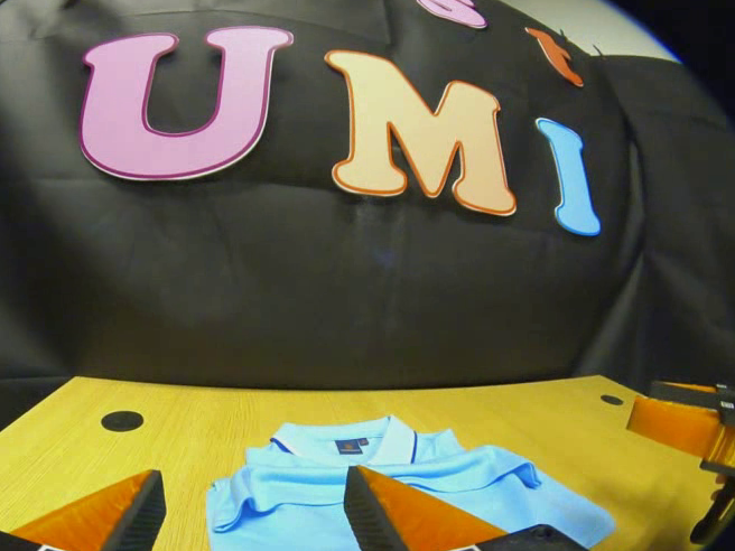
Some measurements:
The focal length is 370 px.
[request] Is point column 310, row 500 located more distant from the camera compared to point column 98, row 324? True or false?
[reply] False.
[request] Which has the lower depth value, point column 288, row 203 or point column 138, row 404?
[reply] Point column 138, row 404.
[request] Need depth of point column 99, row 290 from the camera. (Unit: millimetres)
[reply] ~401 millimeters.
